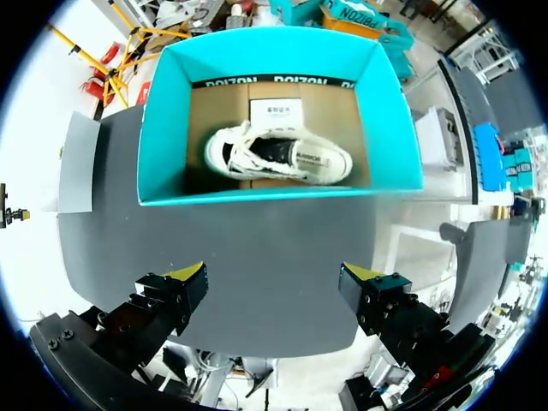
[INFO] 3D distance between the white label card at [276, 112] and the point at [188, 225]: 297 mm
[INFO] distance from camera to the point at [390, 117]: 244 mm
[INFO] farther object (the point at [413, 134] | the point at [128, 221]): the point at [128, 221]
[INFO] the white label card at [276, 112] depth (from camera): 342 mm
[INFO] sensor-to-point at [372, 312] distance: 68 mm
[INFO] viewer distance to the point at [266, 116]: 342 mm
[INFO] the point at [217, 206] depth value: 347 mm
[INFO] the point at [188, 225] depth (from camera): 347 mm
